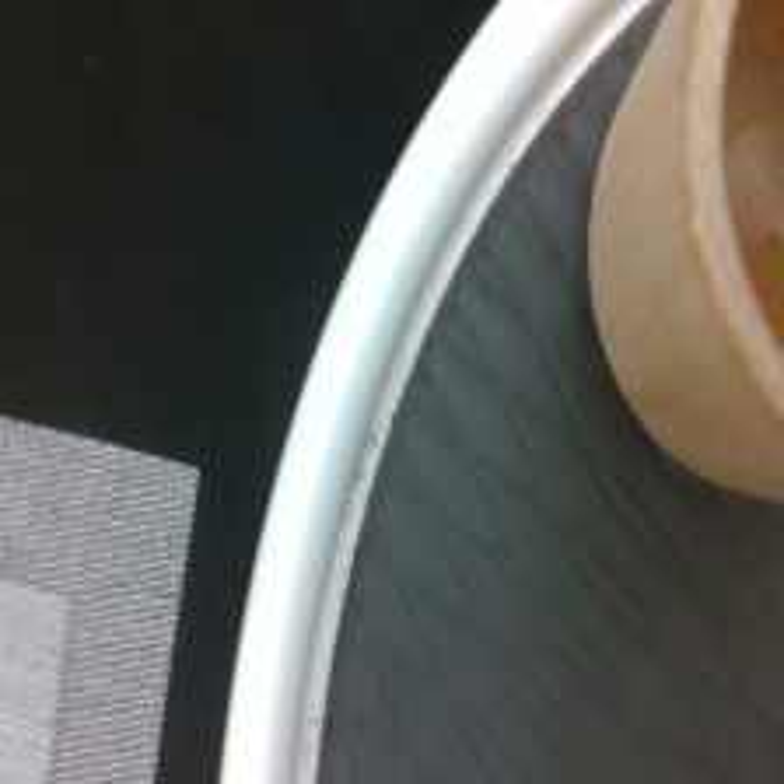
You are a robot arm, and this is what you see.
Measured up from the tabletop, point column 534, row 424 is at 6.8 inches.
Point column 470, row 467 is 6.8 inches above the tabletop.
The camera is 13.3 inches above the tabletop.
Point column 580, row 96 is 6.9 inches above the tabletop.
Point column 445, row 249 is 7.0 inches above the tabletop.
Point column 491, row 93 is 7.1 inches above the tabletop.
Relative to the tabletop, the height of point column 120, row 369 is 0.0 inches.
